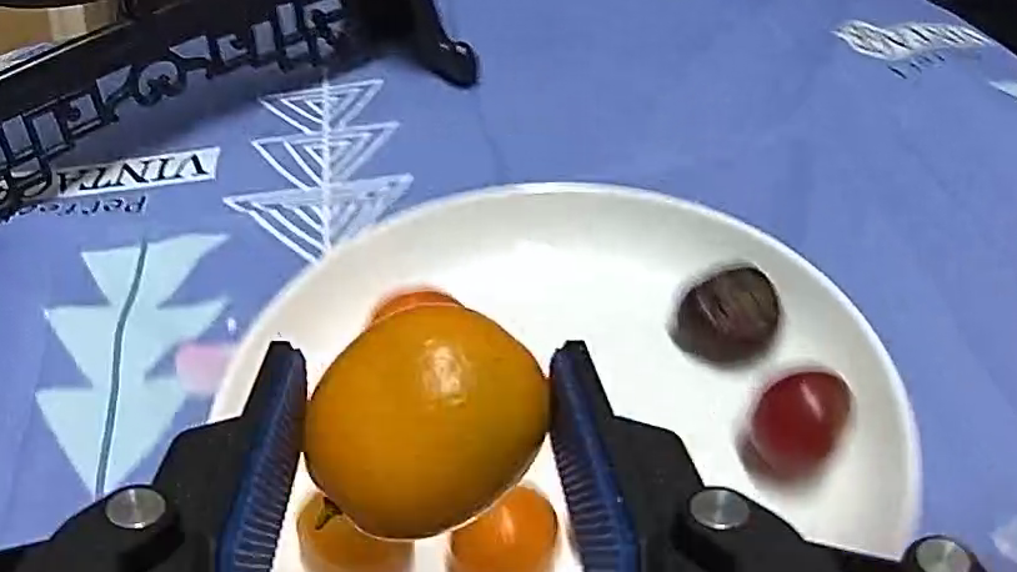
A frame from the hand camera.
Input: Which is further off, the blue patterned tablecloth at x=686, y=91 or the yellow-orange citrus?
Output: The blue patterned tablecloth sits farther back.
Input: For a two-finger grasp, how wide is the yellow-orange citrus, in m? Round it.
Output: Just about 0.04 metres.
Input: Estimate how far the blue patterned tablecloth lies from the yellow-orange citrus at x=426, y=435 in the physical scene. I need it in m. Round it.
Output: My estimate is 0.43 metres.
